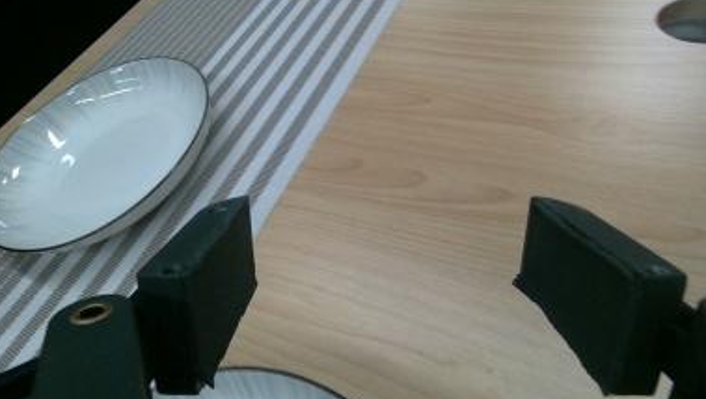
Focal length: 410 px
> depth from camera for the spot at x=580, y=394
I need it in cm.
16.1
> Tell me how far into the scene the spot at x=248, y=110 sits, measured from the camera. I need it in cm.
31.3
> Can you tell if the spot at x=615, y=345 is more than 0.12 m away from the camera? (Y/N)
N
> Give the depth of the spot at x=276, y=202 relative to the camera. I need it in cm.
25.5
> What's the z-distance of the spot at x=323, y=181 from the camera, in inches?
10.1
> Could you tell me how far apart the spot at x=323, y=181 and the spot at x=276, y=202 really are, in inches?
1.3
